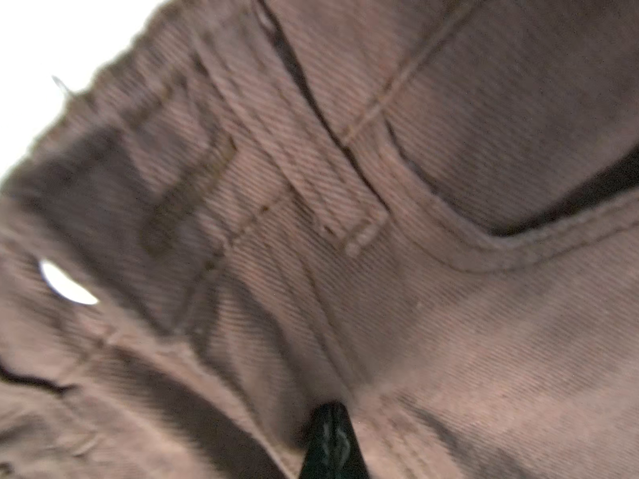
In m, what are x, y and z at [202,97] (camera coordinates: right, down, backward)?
(-0.027, -0.031, -0.067)

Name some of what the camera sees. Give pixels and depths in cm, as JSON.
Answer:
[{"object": "trousers", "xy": [413, 290], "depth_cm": 8.5}]

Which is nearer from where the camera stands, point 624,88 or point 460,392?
point 624,88

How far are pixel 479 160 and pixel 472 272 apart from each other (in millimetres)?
32

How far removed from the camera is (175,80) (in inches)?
2.62

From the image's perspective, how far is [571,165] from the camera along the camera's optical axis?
2.94 inches

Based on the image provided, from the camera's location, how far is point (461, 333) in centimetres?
8.7

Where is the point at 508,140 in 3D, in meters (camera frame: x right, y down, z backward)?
(0.052, -0.025, -0.074)

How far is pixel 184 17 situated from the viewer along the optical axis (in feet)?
0.215

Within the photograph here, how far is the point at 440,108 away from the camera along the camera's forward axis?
7.0 centimetres

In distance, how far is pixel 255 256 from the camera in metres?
0.077

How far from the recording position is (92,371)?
0.079 metres

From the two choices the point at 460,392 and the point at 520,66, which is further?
the point at 460,392

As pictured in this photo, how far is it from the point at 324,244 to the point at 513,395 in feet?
0.282

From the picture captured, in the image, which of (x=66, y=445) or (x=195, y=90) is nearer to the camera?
(x=195, y=90)

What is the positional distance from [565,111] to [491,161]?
0.073 ft

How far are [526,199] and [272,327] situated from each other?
86 millimetres

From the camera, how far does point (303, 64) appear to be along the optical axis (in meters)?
0.067
